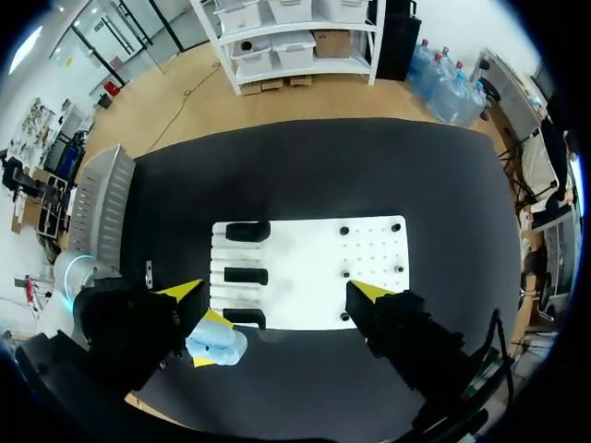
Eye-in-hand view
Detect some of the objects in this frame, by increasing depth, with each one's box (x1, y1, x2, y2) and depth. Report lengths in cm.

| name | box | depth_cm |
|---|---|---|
| black peg | [223, 268, 269, 286] | 23.7 |
| black peg | [225, 222, 271, 243] | 24.9 |
| white pegboard | [210, 216, 410, 330] | 25.8 |
| white storage bin | [231, 36, 272, 76] | 104.5 |
| white metal shelf | [235, 53, 370, 85] | 114.2 |

